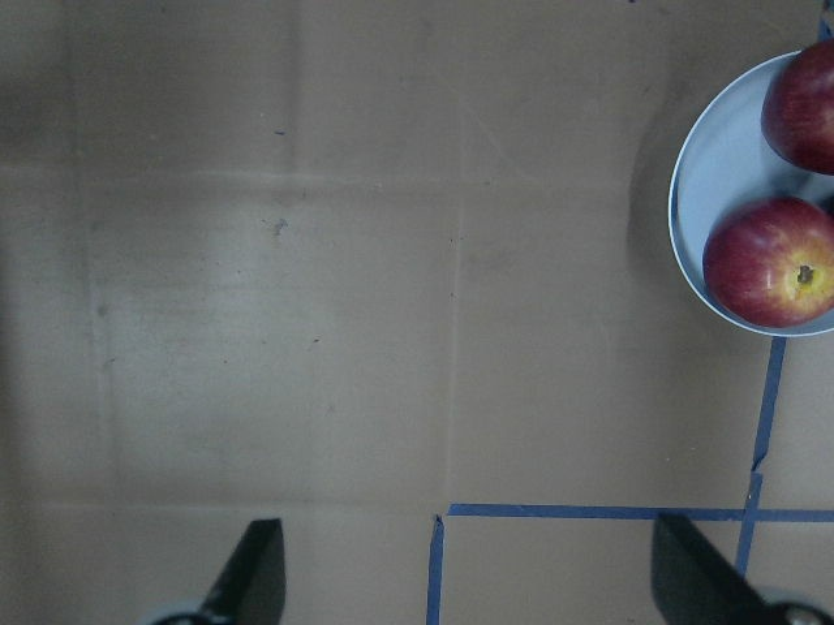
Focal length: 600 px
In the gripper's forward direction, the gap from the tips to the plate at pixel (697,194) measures 9.9 inches.
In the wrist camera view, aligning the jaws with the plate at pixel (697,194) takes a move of 6.8 inches to the right and 4.5 inches up.
